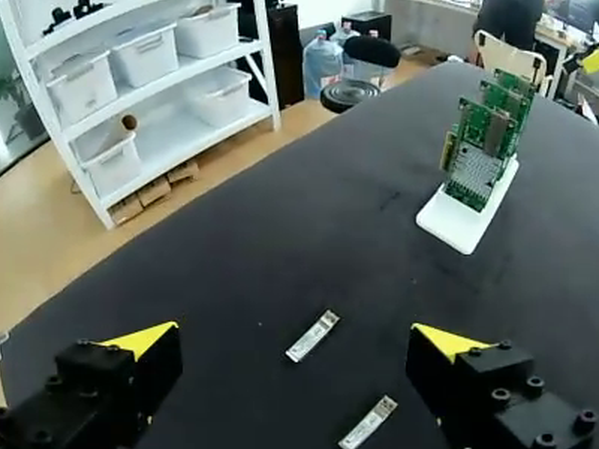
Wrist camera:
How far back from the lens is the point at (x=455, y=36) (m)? 2.5 metres
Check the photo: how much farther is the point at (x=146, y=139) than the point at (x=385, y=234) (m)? 1.2 metres
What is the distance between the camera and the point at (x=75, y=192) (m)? 1.6 metres
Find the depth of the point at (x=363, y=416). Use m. 0.2 metres
